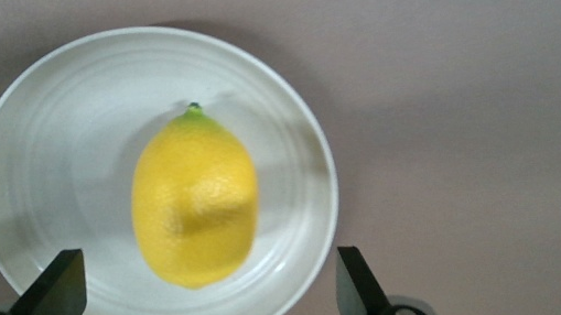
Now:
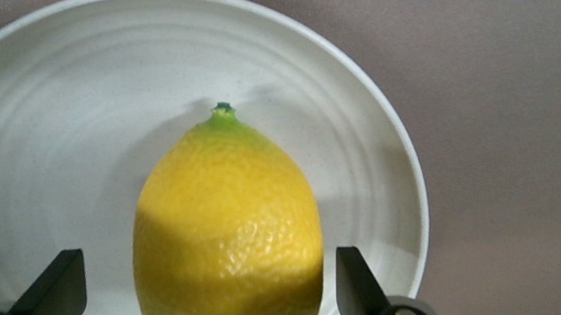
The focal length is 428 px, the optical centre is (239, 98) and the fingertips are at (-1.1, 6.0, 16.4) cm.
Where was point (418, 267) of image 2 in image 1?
[330, 219]
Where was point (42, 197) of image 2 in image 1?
[70, 168]
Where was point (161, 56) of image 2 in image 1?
[154, 70]
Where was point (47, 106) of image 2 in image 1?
[76, 103]
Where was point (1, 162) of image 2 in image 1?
[43, 142]
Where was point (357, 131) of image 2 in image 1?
[289, 123]
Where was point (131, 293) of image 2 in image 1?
[131, 237]
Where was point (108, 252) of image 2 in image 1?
[115, 208]
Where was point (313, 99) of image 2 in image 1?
[259, 101]
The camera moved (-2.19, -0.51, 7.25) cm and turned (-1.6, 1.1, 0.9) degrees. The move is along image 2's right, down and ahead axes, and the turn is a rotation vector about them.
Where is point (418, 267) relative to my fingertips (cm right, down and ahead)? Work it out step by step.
Match in image 1: (330, 219)
Lens distortion: small
Corrected for the turn = (330, 219) rotated by (1.6, -1.1, -0.9) degrees = (323, 204)
Shift in x = 323 - 418 = -95 px
Pixels from centre = 323 - 239 = 84 px
Depth = (focal length * move right - pixels from centre * move ahead) / shift = (428 * (-2.19) - 84 * 7.25) / (-95) = (-937.32 - 609) / (-95) = -1546.32 / (-95) = 16.3 cm
Right of the camera = (x - centre x) * depth / focal length = (418 - 239) * 16.3 / 428 = 6.8 cm
Down from the camera = (y - centre y) * depth / focal length = (267 - 98) * 16.3 / 428 = 6.4 cm
Offset = (right, down, depth) - fingertips = (6.8, 6.4, 16.3) - (-1.1, 6.0, 16.4) = (7.9, 0.4, -0.1) cm
Between the fingers? no
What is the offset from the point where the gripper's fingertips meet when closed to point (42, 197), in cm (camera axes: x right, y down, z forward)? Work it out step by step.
Match in image 1: (70, 168)
Lens distortion: small
Corrected for the turn = (70, 168) rotated by (1.6, -1.1, -0.9) degrees = (62, 159)
Shift in y = 159 - 197 = -38 px
Pixels from centre = 159 - 98 = 61 px
Depth = (focal length * move down - pixels from centre * move ahead) / shift = (428 * (-0.51) - 61 * 7.25) / (-38) = (-218.28 - 442.25) / (-38) = -660.53 / (-38) = 17.4 cm
Right of the camera = (x - centre x) * depth / focal length = (42 - 239) * 17.4 / 428 = -8.0 cm
Down from the camera = (y - centre y) * depth / focal length = (197 - 98) * 17.4 / 428 = 4.0 cm
Offset = (right, down, depth) - fingertips = (-8.0, 4.0, 17.4) - (-1.1, 6.0, 16.4) = (-6.9, -2.0, 1.0) cm
Between the fingers? no
